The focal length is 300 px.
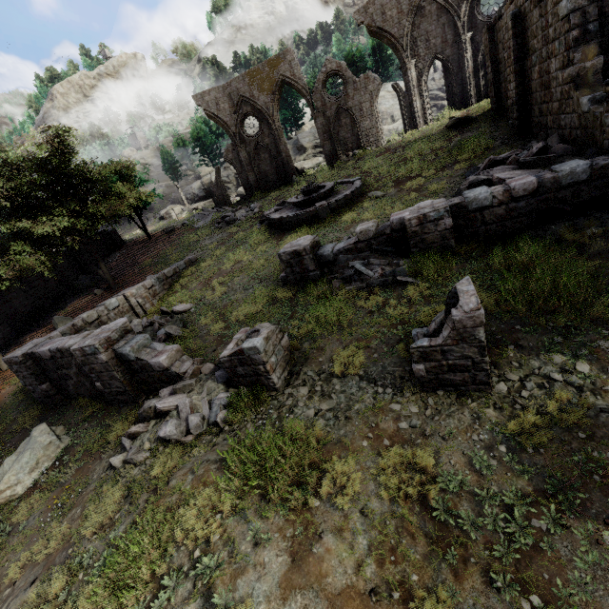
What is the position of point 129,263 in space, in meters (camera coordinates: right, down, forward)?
(-14.83, -3.52, 25.86)

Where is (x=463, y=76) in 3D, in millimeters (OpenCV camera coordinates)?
(12284, -17565, 23469)

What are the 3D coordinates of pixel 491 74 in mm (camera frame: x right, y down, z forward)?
(10986, -13502, 17891)

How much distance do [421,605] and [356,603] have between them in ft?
2.67

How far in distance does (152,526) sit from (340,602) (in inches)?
121

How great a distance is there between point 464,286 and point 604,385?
279 cm

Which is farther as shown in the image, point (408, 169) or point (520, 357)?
point (408, 169)

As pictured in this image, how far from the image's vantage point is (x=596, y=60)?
9.48 metres

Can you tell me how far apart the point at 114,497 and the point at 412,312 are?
815 centimetres

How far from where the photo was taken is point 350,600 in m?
4.00

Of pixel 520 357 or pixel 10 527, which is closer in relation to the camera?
pixel 520 357

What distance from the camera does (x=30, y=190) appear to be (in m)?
16.4

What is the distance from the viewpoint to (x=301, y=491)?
5.14 metres

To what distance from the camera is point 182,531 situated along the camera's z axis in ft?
16.0

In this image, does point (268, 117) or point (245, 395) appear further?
point (268, 117)

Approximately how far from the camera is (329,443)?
19.3 feet

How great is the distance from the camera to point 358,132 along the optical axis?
26.8m

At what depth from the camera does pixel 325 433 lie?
230 inches

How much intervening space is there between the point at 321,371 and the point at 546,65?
14.5 metres

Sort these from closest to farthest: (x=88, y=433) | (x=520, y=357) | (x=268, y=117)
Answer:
(x=520, y=357) < (x=88, y=433) < (x=268, y=117)

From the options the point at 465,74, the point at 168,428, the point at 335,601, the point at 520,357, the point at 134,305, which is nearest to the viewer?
the point at 335,601

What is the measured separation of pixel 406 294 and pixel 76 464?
10879mm

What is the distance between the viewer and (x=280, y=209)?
20.6m
